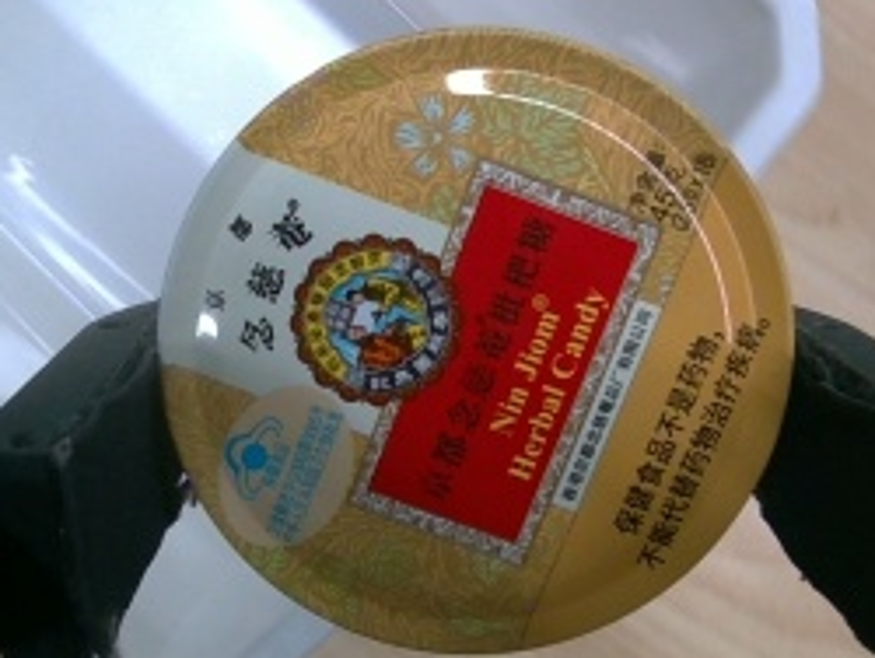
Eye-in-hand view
Tell me how wide the round tin is. (in centimetres) Round it. Leave out the unit.
6
